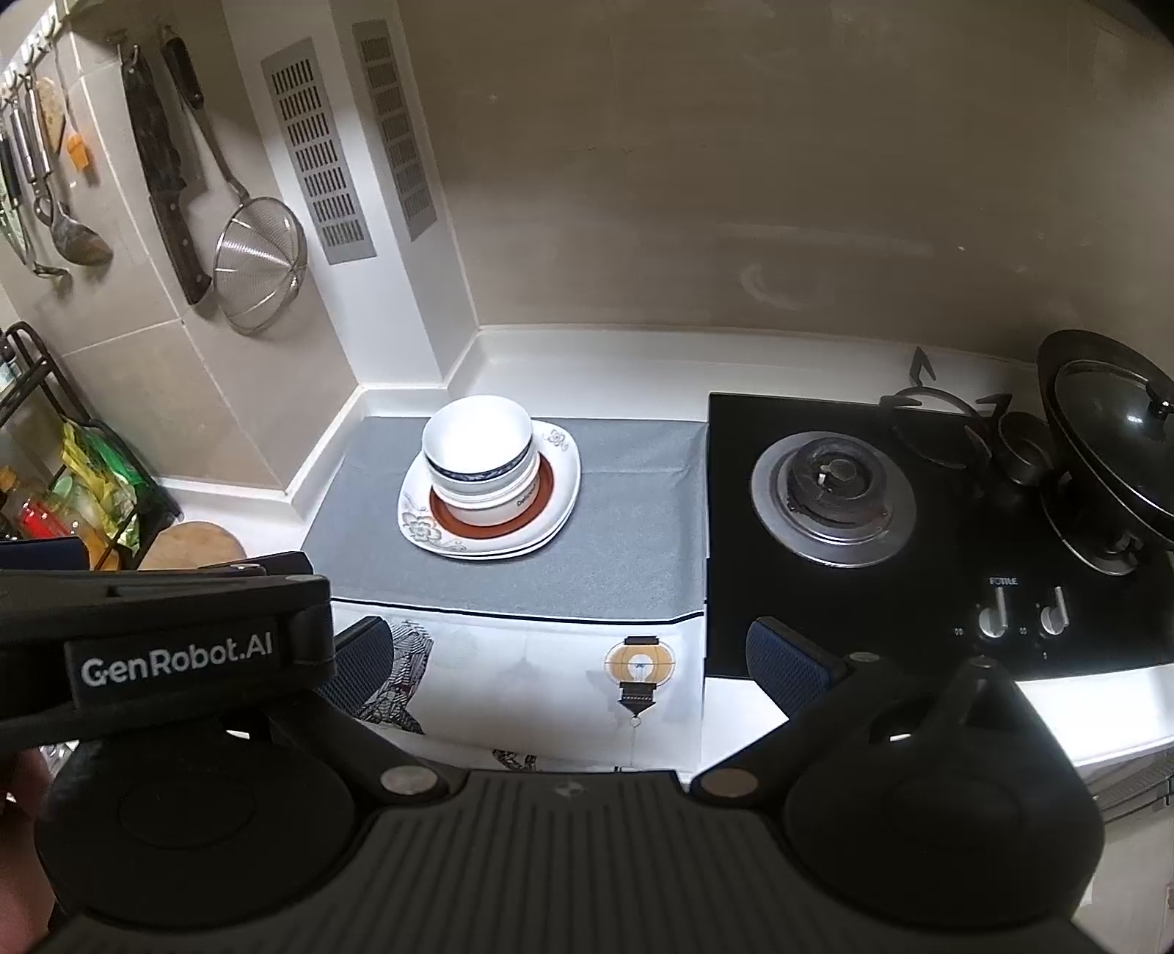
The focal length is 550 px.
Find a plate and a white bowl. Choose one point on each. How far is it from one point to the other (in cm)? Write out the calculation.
Plate: pixel (556, 445), depth ≈ 68.0 cm
White bowl: pixel (478, 442), depth ≈ 59.0 cm
Difference across the image ≈ 8.2 cm
Depth difference = 68.0 − 59.0 = 9.0 cm
Distance = √(difference across the image² + depth difference²) = √(8.2² + 9.0²) = 12.2 cm
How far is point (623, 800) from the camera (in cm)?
5.5
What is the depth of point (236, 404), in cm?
56.1
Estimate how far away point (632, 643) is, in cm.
52.2
